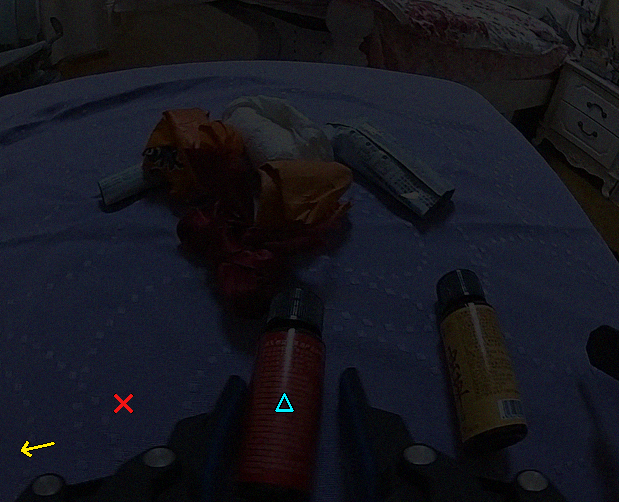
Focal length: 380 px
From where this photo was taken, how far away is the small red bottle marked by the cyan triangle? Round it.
Around 10 cm
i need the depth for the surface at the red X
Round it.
Around 11 cm
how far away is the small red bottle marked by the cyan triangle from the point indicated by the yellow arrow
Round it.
Around 10 cm
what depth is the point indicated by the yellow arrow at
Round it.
Around 9 cm
